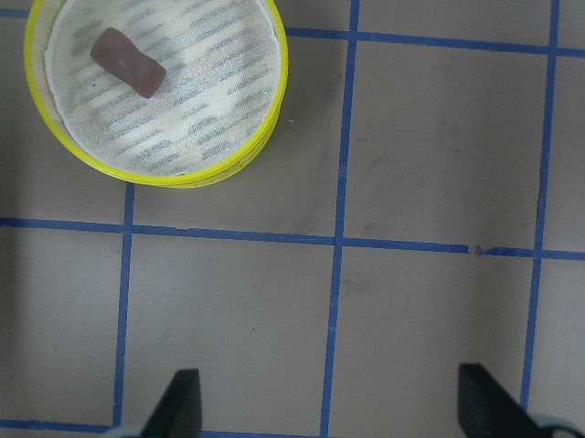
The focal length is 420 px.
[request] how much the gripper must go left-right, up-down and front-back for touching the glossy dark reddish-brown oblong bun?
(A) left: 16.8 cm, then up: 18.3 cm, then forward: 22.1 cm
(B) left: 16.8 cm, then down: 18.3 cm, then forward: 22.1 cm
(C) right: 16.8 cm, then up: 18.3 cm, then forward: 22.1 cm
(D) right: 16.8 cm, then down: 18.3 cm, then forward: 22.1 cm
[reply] (A)
